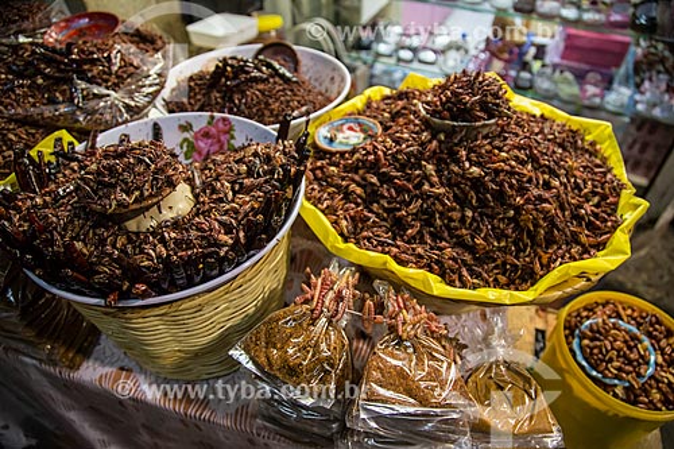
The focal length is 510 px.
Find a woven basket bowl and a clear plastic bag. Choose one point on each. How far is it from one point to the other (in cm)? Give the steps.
Woven basket bowl: pixel (197, 308), depth ≈ 57.2 cm
Clear plastic bag: pixel (305, 359), depth ≈ 55.9 cm
Gap in the image plane ≈ 13.2 cm
Depth gap = 57.2 − 55.9 = 1.3 cm
Total distance = √(gap in the image plane² + depth gap²) = √(13.2² + 1.3²) = 13.3 cm
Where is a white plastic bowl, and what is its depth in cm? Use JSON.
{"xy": [174, 139], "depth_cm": 80.6}
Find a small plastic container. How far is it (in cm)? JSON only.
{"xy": [223, 30], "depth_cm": 123.0}
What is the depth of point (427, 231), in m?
0.718
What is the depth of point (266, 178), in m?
0.646
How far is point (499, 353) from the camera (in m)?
0.631
